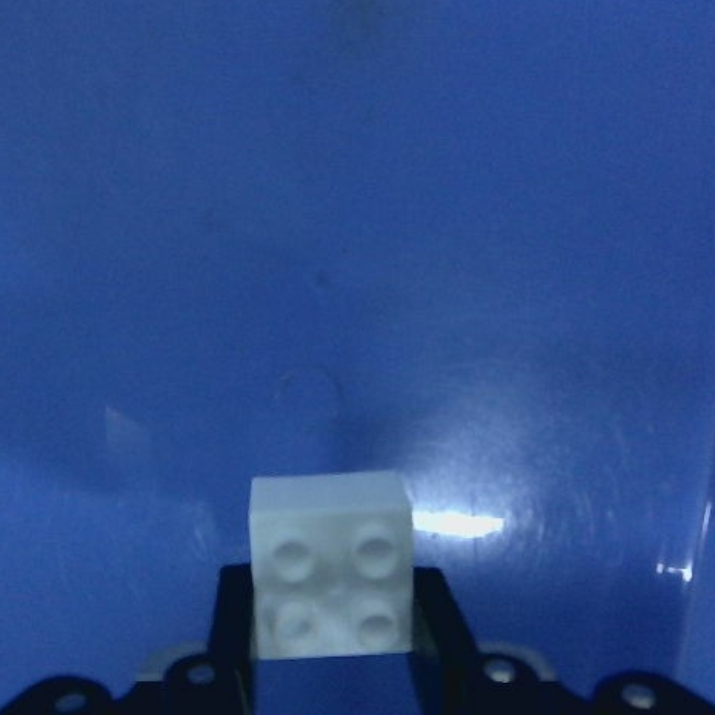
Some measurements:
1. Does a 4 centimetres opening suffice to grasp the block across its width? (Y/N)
Y
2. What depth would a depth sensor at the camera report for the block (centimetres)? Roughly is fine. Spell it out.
thirteen centimetres
